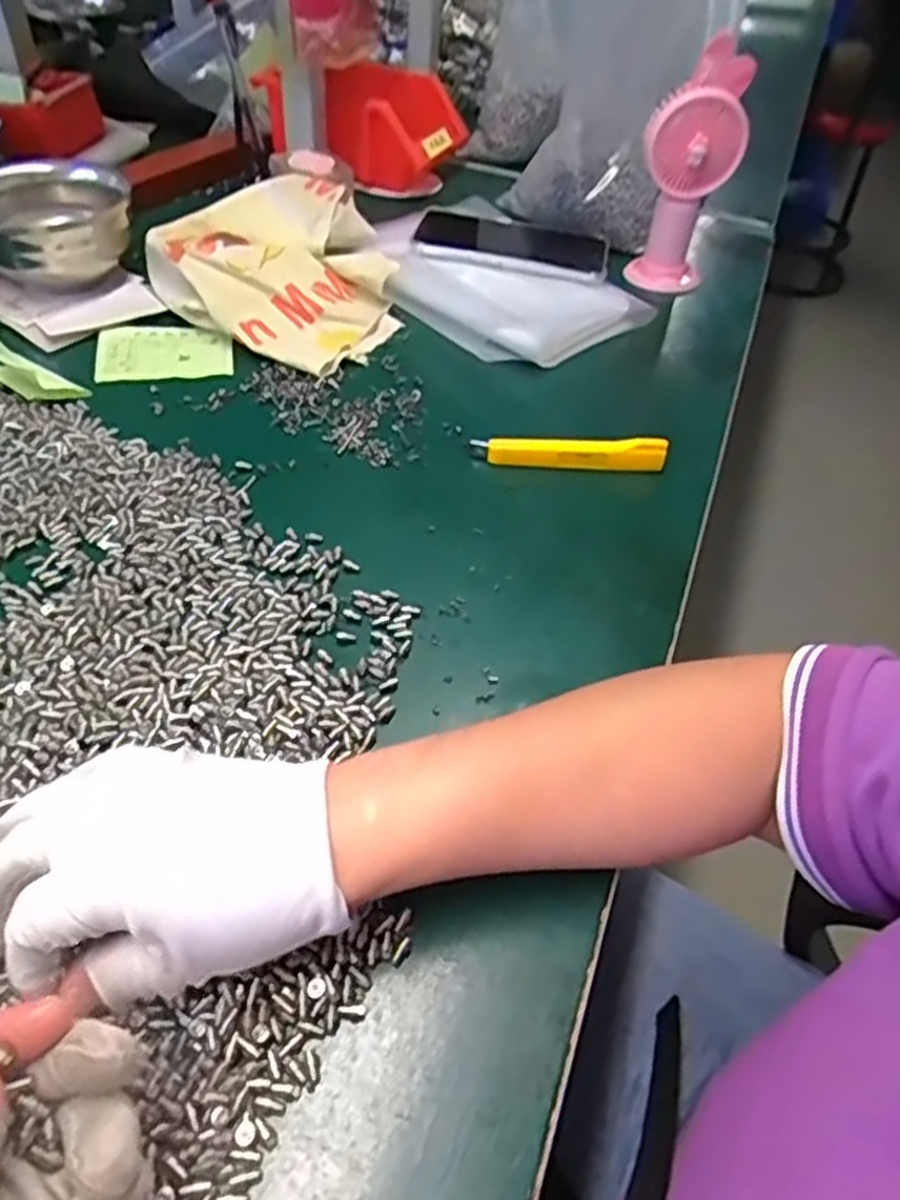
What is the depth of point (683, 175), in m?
0.625
